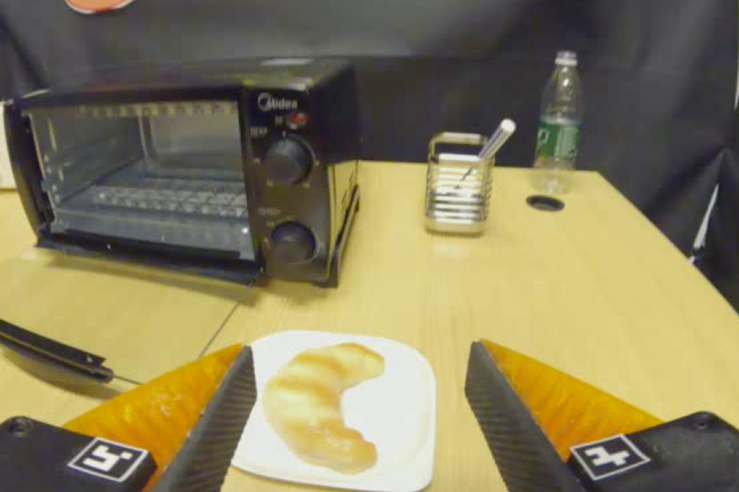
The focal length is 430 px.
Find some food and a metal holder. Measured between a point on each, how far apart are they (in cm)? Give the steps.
Food: pixel (302, 392), depth ≈ 20.5 cm
Metal holder: pixel (462, 172), depth ≈ 49.6 cm
Gap in the image plane ≈ 21.1 cm
Depth gap = 49.6 − 20.5 = 29.1 cm
Straight-line distance = √(gap in the image plane² + depth gap²) = √(21.1² + 29.1²) = 35.9 cm
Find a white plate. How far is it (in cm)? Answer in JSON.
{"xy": [384, 406], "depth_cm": 23.9}
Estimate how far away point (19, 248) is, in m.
0.402
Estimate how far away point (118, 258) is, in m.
0.363
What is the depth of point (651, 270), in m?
0.393
